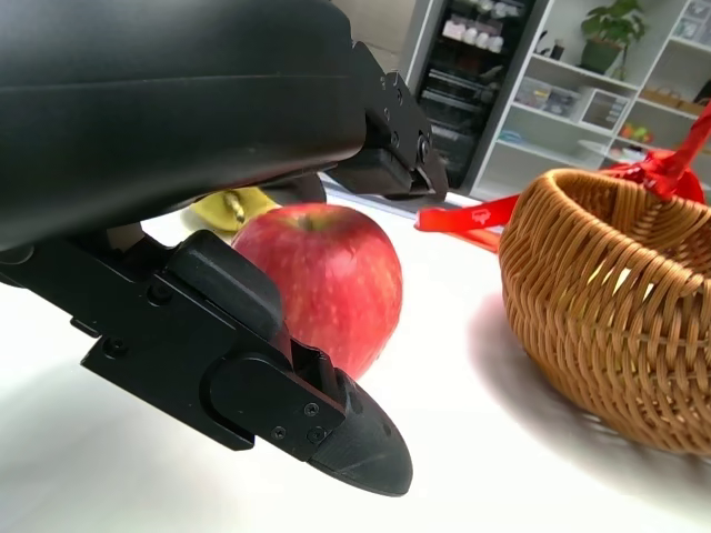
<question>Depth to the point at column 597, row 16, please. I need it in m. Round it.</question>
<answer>3.1 m</answer>
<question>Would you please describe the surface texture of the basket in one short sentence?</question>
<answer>It has a woven wicker texture.</answer>
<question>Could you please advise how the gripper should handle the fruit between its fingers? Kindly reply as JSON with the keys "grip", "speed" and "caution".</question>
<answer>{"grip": "gentle but secure, around the sides", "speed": "slow and smooth", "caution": "avoid squeezing hard or dropping it, as it can bruise"}</answer>
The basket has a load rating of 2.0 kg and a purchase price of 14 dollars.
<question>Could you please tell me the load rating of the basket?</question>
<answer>The basket has a load rating of 2.0 kg.</answer>
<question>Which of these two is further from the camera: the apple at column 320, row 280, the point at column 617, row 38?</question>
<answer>The point at column 617, row 38</answer>
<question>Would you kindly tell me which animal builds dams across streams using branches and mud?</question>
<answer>The beaver</answer>
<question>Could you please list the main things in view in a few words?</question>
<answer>Apple, basket, red ribbon, gripper, shelves, potted plant</answer>
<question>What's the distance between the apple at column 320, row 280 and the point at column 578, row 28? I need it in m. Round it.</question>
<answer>3.8 m</answer>
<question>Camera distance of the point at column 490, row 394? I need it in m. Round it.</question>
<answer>0.2 m</answer>
